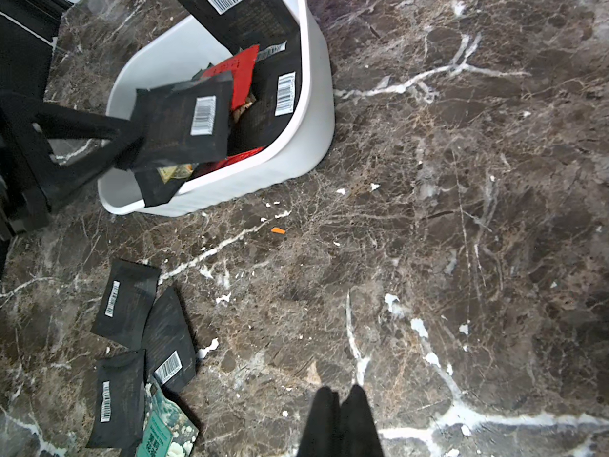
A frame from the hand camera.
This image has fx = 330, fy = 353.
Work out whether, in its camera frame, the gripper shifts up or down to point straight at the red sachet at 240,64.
up
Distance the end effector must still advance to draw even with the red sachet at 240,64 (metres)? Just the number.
0.235
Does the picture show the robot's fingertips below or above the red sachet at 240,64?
Below
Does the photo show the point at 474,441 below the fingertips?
Yes
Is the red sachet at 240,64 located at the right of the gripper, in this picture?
No
